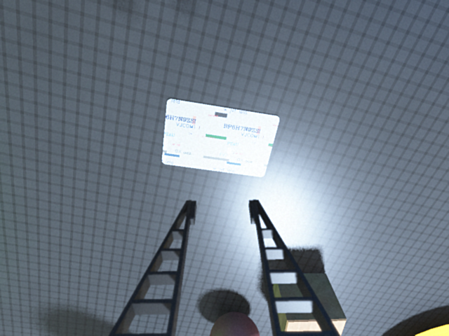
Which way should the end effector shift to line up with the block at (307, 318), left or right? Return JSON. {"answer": "right"}
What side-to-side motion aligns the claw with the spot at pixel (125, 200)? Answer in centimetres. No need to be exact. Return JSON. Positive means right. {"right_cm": -8}
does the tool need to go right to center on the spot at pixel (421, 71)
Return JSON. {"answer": true}
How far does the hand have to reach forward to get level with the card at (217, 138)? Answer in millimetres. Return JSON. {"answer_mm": 89}
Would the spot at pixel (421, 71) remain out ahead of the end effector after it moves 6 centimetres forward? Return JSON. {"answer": true}
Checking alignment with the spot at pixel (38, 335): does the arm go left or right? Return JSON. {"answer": "left"}
